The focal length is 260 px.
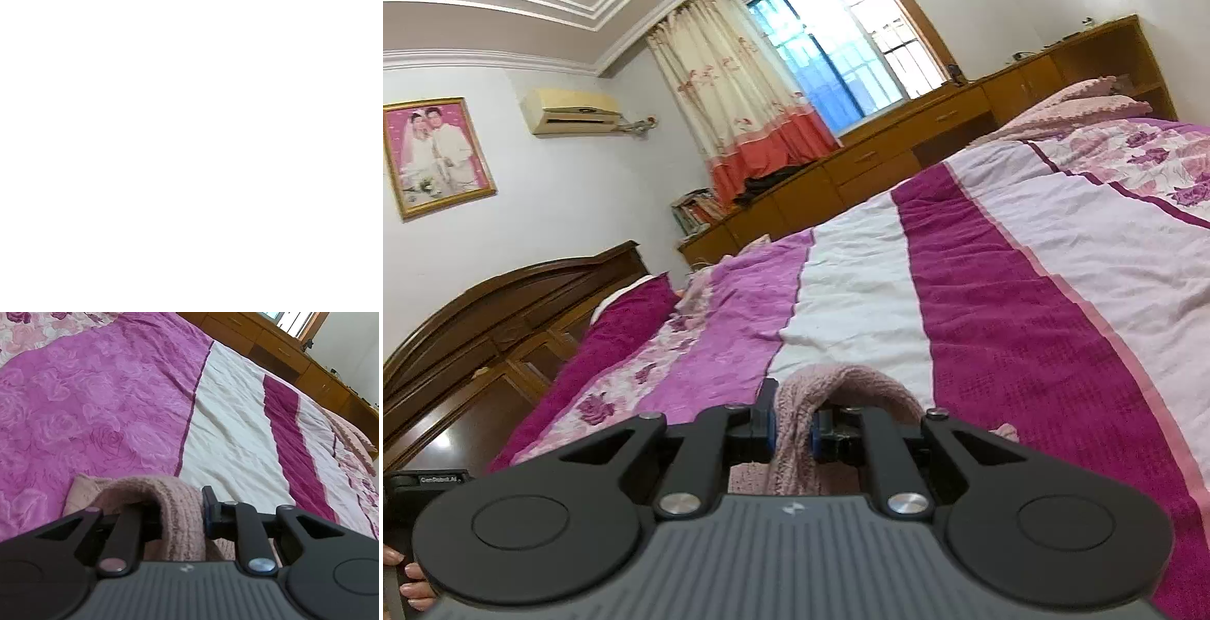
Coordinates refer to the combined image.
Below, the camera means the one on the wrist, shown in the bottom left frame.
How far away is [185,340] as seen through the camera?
96.6 cm

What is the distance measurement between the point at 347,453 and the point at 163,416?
912mm

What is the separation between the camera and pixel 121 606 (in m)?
0.05

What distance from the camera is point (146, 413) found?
1.778ft

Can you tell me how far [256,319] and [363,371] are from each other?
155.6cm

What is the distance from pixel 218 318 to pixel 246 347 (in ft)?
1.30

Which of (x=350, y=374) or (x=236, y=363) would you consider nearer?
(x=236, y=363)

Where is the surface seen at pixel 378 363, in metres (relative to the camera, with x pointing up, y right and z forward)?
(1.111, 2.261, 2.205)

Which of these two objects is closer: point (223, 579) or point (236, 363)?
point (223, 579)

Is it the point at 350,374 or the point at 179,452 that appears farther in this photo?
the point at 350,374

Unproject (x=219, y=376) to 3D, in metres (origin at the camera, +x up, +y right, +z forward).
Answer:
(0.321, 0.109, 0.879)

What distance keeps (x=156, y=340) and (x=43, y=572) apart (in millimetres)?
919

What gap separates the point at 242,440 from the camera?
662 mm

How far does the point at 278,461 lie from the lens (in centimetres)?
68.8

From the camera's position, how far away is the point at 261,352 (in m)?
2.22

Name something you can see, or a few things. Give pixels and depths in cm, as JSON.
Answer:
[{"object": "wooden cabinet run", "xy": [252, 322], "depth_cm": 206.6}, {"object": "dusty-pink knitted sweater", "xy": [180, 510], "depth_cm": 9.9}, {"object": "bed", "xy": [115, 397], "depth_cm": 51.4}]

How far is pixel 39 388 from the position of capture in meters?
0.40

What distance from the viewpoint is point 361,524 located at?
2.110 ft
